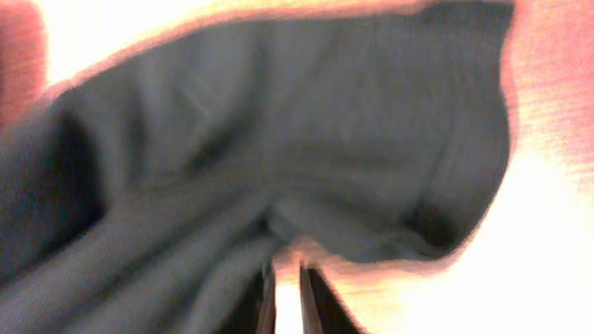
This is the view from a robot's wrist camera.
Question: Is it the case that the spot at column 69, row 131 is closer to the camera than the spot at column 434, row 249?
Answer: No

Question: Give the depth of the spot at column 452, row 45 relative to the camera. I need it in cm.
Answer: Around 10.7cm

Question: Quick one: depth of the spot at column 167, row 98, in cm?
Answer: Around 12.3cm

